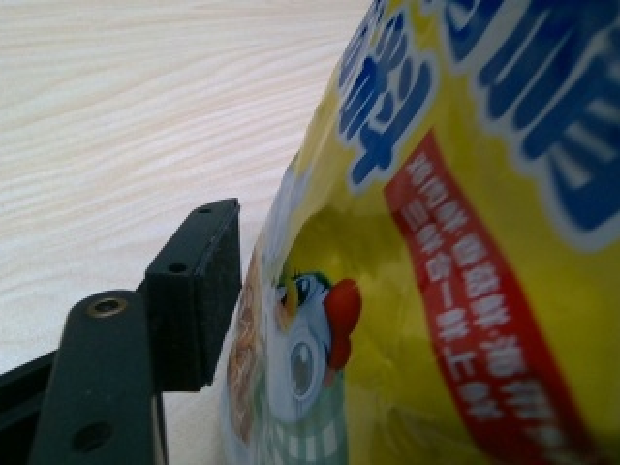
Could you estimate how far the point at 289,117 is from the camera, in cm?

26.4 cm

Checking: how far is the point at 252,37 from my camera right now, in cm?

31.3 cm

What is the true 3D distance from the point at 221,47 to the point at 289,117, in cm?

7.9 cm

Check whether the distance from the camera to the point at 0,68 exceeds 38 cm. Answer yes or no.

no

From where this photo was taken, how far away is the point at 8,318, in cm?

14.3 cm

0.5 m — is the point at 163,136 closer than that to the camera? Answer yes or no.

yes

